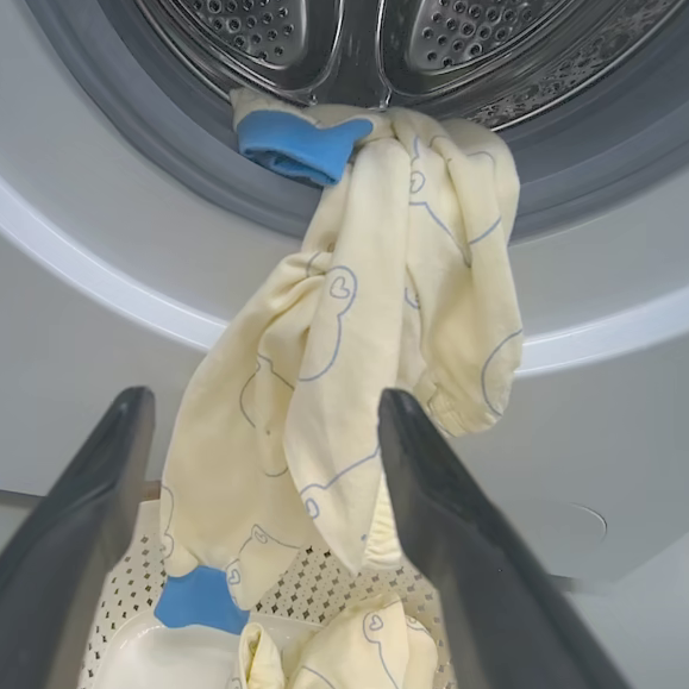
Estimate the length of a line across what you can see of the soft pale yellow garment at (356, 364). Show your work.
Physical size ~ 14.0 cm
Edges: (219, 339), (509, 393)
Size in pixels = sqrt((509 - 219)**2 + (393 - 339)**2) = 295 px
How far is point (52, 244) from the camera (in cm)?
28.0
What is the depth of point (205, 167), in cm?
26.0
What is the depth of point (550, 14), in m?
0.512
